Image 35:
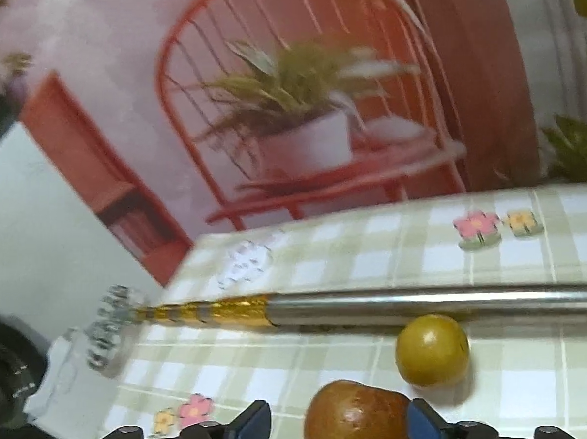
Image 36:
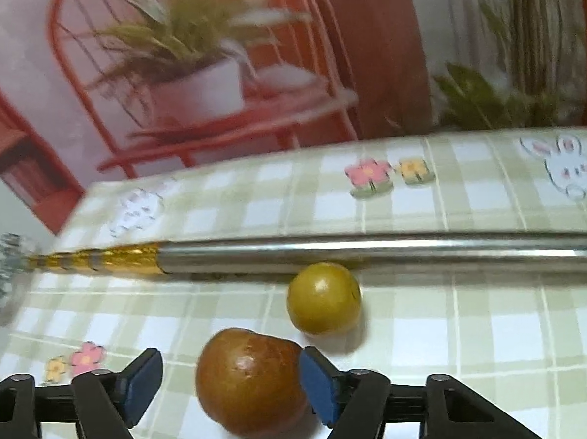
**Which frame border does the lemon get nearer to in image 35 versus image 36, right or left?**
right

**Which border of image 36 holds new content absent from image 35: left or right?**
right

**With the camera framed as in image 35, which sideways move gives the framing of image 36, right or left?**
right

